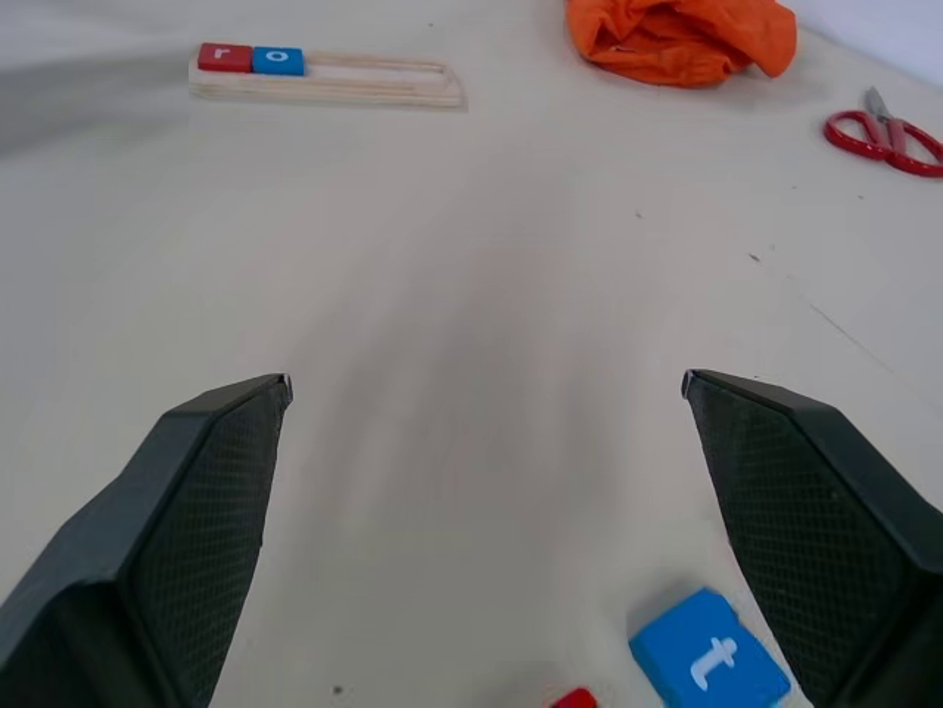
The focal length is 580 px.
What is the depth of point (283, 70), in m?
0.382
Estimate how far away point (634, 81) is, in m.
0.455
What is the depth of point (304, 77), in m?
0.385
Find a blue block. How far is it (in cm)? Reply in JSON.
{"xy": [270, 59], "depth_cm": 37.9}
